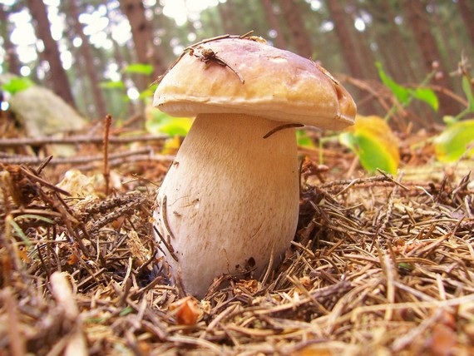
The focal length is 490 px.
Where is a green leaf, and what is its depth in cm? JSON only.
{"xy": [372, 144], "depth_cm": 37.5}
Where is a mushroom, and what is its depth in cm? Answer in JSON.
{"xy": [239, 155], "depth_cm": 23.9}
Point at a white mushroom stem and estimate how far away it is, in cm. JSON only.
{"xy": [228, 199], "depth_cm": 23.6}
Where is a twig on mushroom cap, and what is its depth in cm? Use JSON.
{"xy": [207, 41], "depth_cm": 24.4}
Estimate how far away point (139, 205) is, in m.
0.259
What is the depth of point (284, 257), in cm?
24.8
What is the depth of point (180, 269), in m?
0.237
